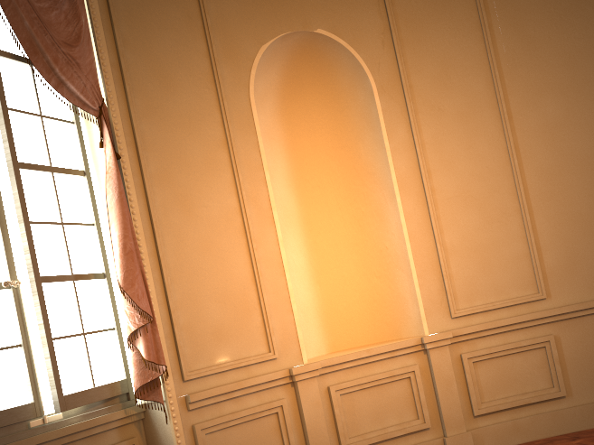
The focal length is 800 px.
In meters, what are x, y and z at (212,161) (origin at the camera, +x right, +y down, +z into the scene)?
(-0.53, -0.39, 5.18)

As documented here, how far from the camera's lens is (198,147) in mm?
5140

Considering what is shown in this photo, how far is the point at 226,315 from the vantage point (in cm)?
500

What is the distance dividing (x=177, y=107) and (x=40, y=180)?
3.40 ft

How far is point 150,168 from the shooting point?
489 cm

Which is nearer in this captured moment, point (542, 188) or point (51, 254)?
point (51, 254)

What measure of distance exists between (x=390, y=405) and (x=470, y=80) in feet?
7.88

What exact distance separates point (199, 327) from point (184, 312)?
130 millimetres

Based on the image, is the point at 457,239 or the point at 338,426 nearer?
the point at 338,426

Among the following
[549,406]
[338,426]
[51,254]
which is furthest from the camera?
[549,406]

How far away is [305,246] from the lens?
5876mm

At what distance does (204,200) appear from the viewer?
16.7 ft

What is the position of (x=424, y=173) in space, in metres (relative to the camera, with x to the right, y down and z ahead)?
(0.91, -0.35, 5.71)

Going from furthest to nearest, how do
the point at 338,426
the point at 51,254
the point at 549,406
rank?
the point at 549,406, the point at 338,426, the point at 51,254

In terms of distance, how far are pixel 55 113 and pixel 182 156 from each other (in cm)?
78

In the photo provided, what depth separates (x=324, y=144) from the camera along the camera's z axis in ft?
19.8

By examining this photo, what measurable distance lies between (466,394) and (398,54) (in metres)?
2.47

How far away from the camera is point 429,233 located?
18.6 ft

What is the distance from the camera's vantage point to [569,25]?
5.79 metres

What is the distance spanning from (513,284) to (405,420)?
4.09ft

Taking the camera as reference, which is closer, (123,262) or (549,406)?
(123,262)

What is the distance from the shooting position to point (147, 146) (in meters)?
4.91

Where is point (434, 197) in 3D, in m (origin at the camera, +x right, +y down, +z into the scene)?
(0.98, -0.18, 5.72)
